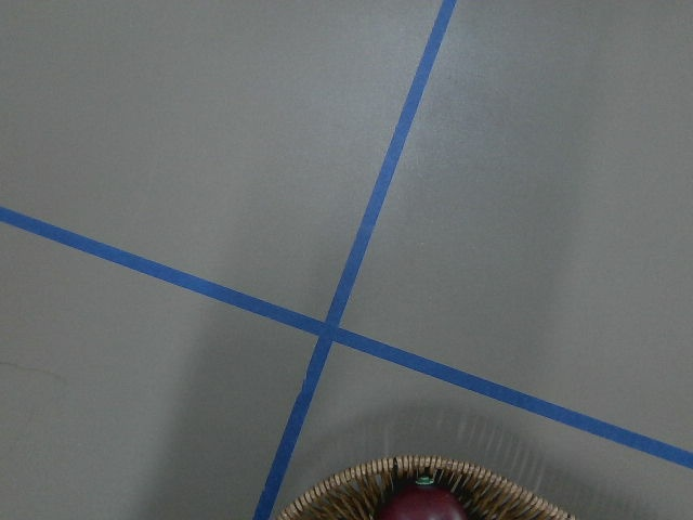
If I'm looking through this camera, how far away is point (x=66, y=418)?
a: 100 centimetres
b: 34 centimetres
c: 58 centimetres
b: 34 centimetres
how far point (x=324, y=242) from point (x=48, y=491)
a: 25 centimetres
b: 35 centimetres
a: 25 centimetres
How far apart are point (x=532, y=234) and point (x=66, y=418) in real space, point to point?
a: 8 centimetres
b: 13 centimetres
c: 21 centimetres
d: 35 centimetres
d: 35 centimetres
Under 10 centimetres from the camera, point (x=532, y=234)?
a: Yes
b: No
b: No
Report the depth value at point (x=546, y=372).
a: 24 centimetres
b: 34 centimetres
b: 34 centimetres
Find the difference in distance from the camera, point (x=198, y=21) versus point (x=48, y=491).
a: 11 centimetres
b: 4 centimetres
c: 6 centimetres
c: 6 centimetres
Is point (x=324, y=242) less than 68 centimetres from the camera?
a: No
b: Yes
b: Yes
